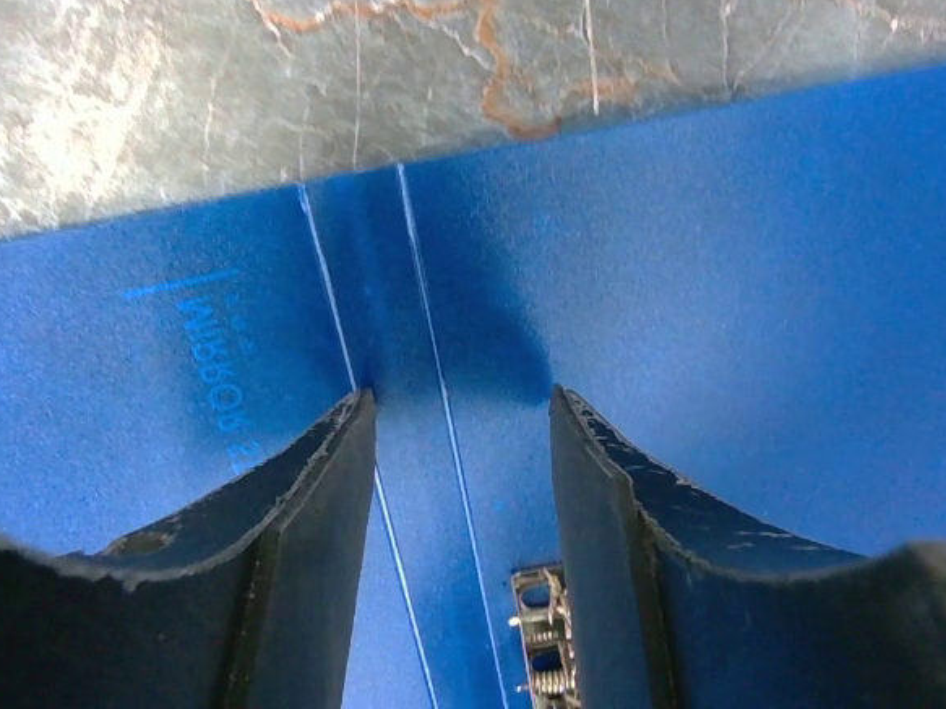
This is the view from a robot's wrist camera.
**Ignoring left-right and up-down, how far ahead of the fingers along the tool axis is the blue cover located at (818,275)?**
2.8 centimetres

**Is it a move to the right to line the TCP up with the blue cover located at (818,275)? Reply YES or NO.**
YES

